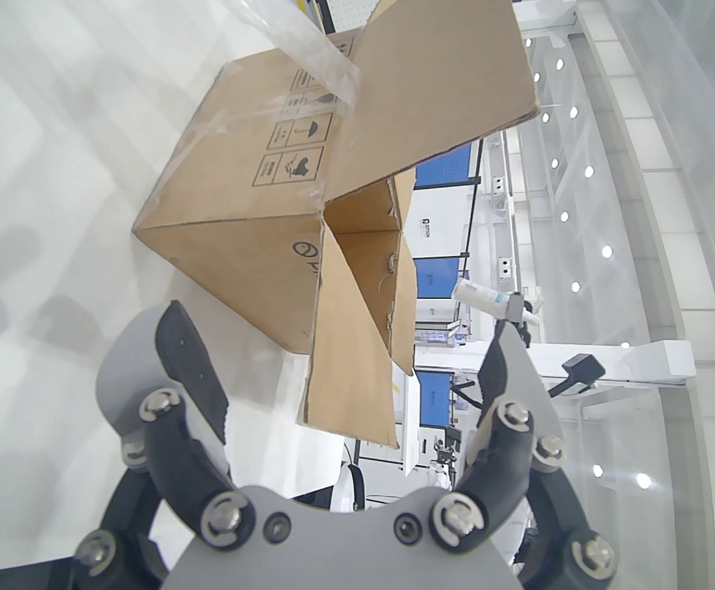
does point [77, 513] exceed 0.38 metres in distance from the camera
No.
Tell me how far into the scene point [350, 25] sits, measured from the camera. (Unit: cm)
About 203.2 centimetres from the camera.
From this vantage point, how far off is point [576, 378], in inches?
That's 16.8 inches.
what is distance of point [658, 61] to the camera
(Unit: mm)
4701 millimetres.
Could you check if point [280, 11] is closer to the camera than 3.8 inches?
No.
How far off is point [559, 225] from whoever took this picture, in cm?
Looks like 657.4 centimetres.
